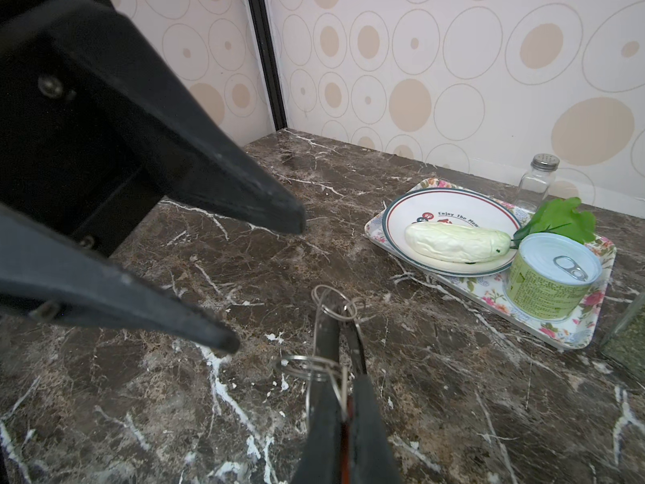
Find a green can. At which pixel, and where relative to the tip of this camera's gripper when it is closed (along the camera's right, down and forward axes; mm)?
(550, 281), offset (223, -13, 159)

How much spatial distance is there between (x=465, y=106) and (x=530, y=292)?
39.9cm

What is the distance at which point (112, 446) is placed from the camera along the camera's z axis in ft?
0.864

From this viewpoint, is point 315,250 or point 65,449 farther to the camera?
point 315,250

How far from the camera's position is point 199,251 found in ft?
1.482

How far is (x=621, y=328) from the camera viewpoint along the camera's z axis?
231mm

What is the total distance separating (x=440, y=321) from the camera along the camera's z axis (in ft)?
1.003

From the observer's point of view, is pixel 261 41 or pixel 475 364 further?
pixel 261 41

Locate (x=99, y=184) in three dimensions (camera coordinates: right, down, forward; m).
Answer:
(-0.084, -0.020, 0.111)

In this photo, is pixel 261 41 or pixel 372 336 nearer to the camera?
pixel 372 336

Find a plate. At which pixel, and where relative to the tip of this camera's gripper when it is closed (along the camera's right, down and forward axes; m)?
(454, 205), offset (0.216, -0.109, 0.345)

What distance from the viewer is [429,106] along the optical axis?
569 mm

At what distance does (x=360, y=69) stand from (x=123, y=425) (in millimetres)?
711

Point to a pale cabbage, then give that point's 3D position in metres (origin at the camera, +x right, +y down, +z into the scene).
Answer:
(454, 243), at (0.169, 0.001, 0.329)

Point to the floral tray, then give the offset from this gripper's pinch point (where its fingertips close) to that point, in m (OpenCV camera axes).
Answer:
(488,300), offset (0.195, 0.016, 0.219)

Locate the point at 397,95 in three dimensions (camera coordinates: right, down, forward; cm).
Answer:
(17.5, -31.3, 60.6)

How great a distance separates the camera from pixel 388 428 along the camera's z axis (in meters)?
0.238

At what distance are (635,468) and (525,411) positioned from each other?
0.251 feet

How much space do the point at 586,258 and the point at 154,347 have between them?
0.488m

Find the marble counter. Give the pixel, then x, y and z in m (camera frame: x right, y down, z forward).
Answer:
[462, 397], at (0.134, 0.138, 0.246)

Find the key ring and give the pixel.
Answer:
[311, 369]

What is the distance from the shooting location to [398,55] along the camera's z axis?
1.850ft

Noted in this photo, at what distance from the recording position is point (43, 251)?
0.064m
